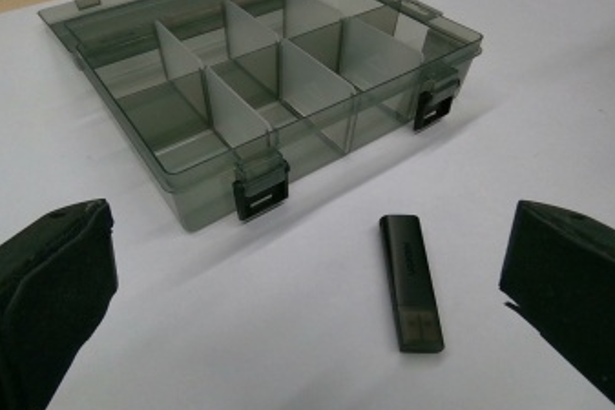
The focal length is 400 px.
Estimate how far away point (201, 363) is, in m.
0.149
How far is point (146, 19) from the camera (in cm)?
32.0
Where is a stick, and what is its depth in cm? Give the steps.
Location: (409, 283)
Edge pixels: (397, 215), (422, 353)
Span in pixels = sqrt((422 - 397)**2 + (353 - 215)**2) = 140 px
Physical span ~ 6.1 cm
Depth = focal length * physical span / span in pixels = 400 * 6.1 / 140 = 17.4 cm
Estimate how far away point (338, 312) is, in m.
0.162
